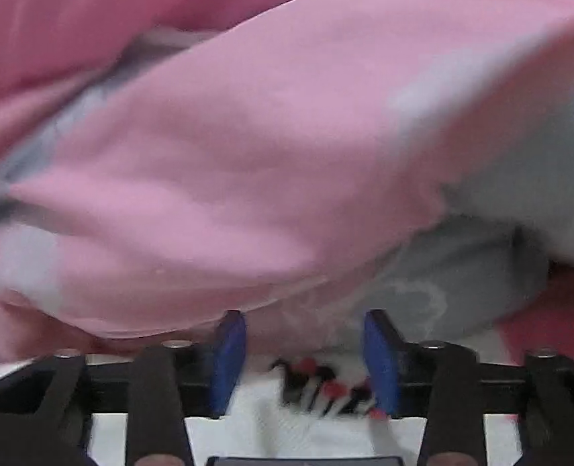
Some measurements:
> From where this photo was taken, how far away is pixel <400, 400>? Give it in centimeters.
9 cm
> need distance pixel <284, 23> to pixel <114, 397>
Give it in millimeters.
126 mm
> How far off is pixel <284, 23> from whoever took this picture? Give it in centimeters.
16 cm
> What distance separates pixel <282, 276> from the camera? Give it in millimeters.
165 mm
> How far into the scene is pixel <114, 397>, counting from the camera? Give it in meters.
0.08 m
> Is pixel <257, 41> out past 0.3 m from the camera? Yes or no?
No
